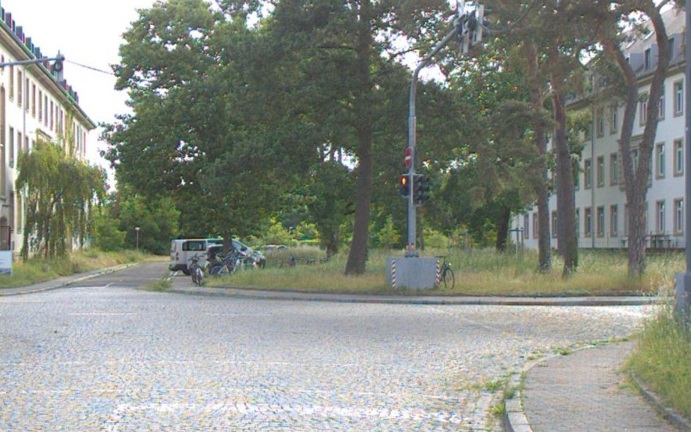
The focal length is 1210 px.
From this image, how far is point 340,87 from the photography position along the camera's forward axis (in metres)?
41.7

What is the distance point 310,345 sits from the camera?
18464mm

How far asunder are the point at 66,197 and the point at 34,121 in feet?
37.0

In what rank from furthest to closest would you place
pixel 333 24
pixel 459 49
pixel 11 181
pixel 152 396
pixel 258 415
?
pixel 11 181, pixel 333 24, pixel 459 49, pixel 152 396, pixel 258 415

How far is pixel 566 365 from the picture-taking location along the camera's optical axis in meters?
15.6

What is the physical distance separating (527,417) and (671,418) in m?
1.20

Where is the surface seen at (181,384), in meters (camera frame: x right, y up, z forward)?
(-1.79, -1.75, 13.14)

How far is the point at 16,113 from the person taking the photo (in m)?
68.2

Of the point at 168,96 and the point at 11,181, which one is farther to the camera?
the point at 11,181

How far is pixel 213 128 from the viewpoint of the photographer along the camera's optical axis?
54.5 metres

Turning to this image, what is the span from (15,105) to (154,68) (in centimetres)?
1500

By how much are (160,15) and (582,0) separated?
28084mm

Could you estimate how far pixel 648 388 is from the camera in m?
12.3

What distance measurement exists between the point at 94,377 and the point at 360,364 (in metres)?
3.63

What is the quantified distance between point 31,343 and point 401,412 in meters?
9.18

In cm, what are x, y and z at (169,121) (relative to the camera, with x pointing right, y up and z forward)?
(-795, 404, 5413)

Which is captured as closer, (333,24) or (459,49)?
(459,49)

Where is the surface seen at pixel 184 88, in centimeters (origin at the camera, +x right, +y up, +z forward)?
(-744, 559, 5572)

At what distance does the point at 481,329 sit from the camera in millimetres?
22888

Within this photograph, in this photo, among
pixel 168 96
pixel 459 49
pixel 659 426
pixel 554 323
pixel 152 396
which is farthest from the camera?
pixel 168 96

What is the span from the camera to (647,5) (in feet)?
114

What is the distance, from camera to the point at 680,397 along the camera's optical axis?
10.7 metres

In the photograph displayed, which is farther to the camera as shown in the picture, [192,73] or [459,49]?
[192,73]
